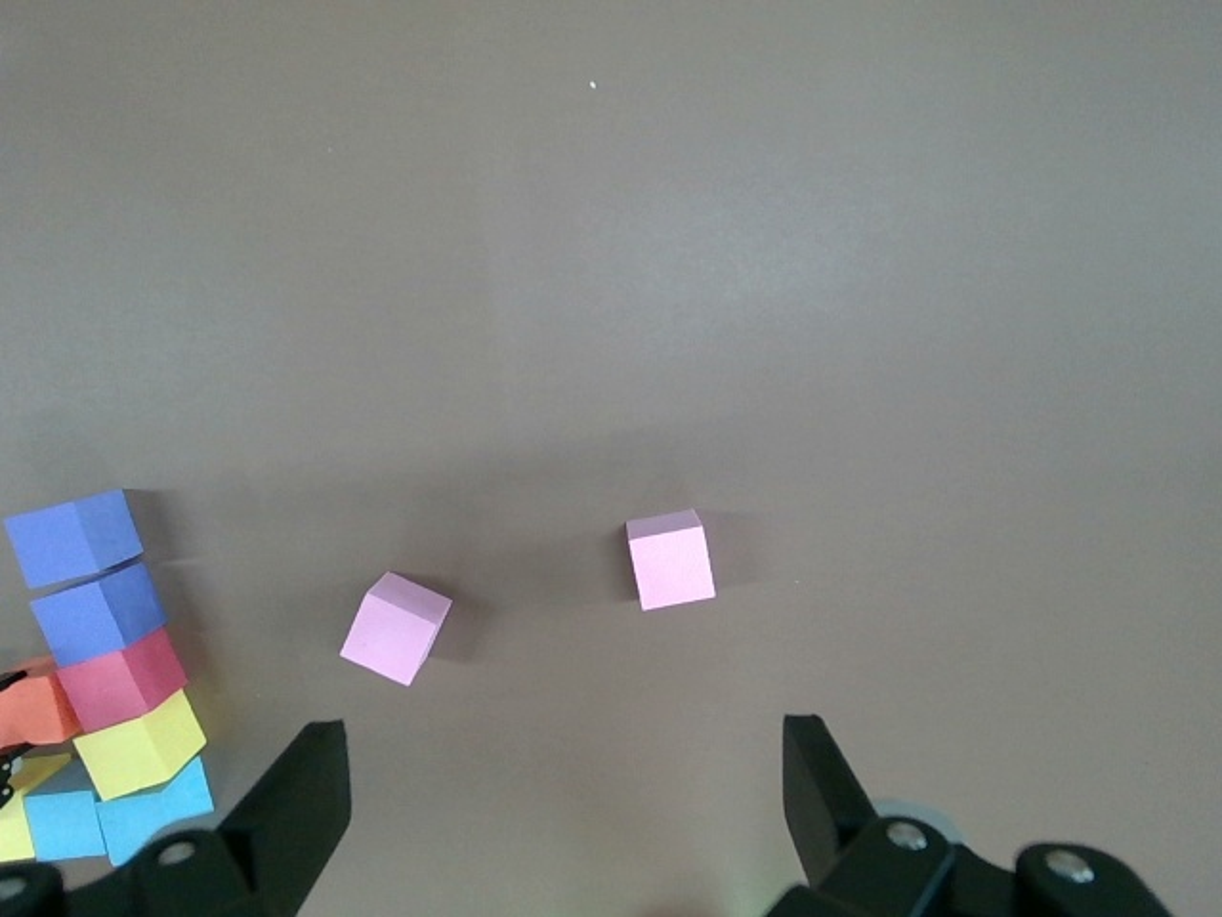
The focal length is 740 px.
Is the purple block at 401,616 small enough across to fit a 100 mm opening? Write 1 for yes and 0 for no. 1
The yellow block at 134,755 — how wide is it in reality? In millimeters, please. 59
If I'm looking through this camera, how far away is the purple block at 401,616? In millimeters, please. 598
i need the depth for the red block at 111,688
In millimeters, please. 613
